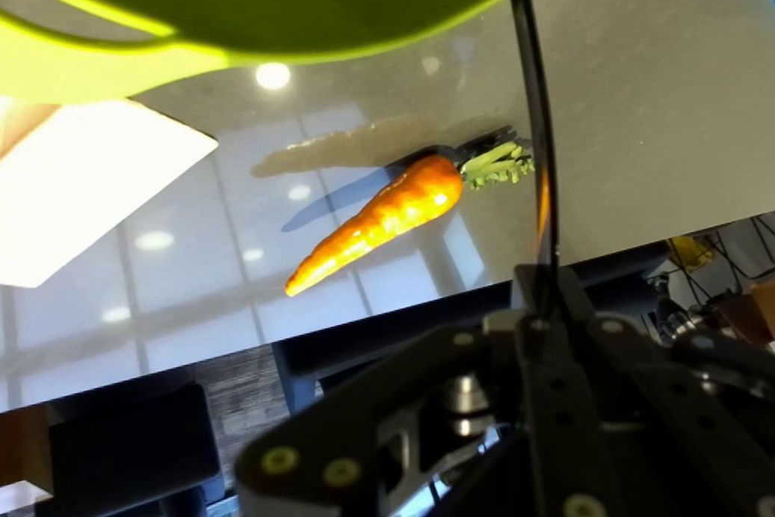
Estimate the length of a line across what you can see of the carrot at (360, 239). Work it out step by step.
Actual size ≈ 14.1 cm
Edge pixels: (287, 294), (455, 168)
Apparent size = √((455 − 287)² + (294 − 168)²) = 210 px
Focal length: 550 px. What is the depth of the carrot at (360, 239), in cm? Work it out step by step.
Depth = focal length × actual size / apparent size = 550 × 14.1 / 210 = 36.9 cm
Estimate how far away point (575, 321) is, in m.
0.136
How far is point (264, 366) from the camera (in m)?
3.349
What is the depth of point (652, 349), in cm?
11.8
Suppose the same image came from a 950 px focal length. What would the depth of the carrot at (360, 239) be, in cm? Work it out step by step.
Depth = focal length × actual size / apparent size = 950 × 14.1 / 210 = 63.8 cm
